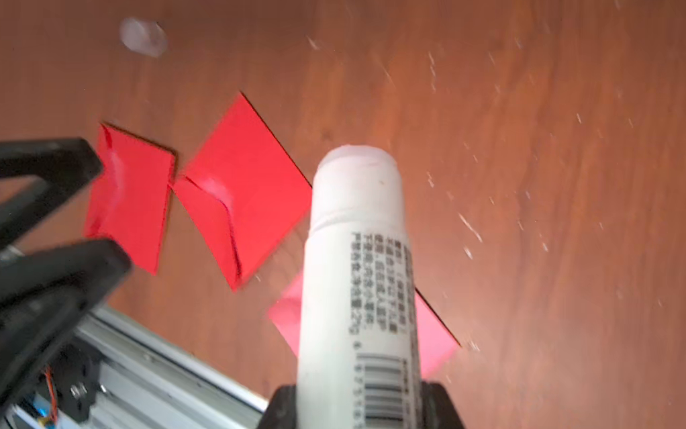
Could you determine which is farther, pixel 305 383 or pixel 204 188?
pixel 204 188

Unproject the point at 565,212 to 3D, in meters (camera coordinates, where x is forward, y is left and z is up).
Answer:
(0.260, -0.131, 0.002)

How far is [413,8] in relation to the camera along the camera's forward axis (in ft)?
0.949

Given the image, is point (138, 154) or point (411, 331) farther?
point (138, 154)

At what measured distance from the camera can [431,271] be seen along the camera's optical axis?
303 millimetres

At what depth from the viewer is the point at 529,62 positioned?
0.853 ft

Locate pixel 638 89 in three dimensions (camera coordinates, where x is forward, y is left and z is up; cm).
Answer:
(23.6, -16.3, 6.5)

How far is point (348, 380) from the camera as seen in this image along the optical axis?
85mm

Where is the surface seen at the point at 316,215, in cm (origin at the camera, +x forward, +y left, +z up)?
(10.7, 0.6, 0.0)

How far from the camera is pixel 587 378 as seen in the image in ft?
0.869

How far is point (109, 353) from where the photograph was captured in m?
0.468

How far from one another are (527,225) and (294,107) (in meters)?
0.184

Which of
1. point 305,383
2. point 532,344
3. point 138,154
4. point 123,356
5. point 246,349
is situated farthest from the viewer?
point 123,356

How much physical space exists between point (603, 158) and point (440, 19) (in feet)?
0.418

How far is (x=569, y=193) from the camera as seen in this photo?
0.847 ft

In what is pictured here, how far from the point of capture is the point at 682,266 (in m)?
0.236

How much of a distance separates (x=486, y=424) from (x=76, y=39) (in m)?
0.483

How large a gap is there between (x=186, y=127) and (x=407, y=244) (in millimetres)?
334

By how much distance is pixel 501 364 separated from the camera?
0.946 feet

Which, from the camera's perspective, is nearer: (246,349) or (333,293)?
(333,293)

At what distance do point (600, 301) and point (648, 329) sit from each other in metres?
0.026

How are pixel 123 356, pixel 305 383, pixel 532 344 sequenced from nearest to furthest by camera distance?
pixel 305 383 < pixel 532 344 < pixel 123 356

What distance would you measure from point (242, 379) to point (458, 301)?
19.5cm
